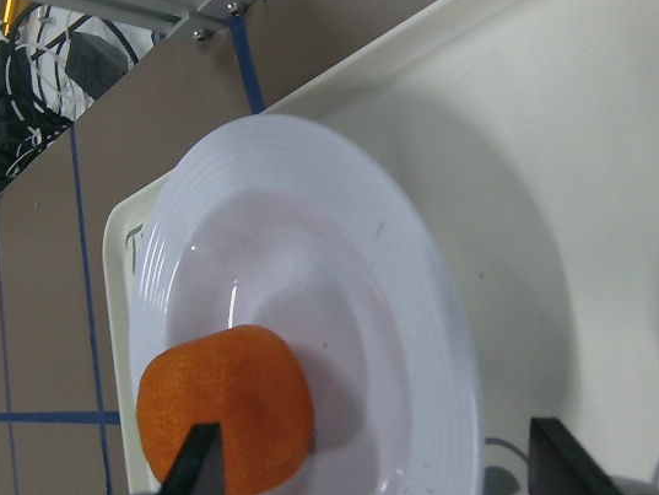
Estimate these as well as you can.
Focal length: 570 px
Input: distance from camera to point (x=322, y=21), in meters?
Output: It's roughly 0.259 m from the lens.
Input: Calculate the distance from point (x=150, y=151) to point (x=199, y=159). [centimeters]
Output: Around 11.7 cm, point to point.
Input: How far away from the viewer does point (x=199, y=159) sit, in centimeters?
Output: I'd estimate 27.7 cm.
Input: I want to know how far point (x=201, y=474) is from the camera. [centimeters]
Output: Approximately 12.7 cm.
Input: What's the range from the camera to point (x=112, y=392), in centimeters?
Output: It's about 43.3 cm away.
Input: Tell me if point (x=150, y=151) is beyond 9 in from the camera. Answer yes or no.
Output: yes
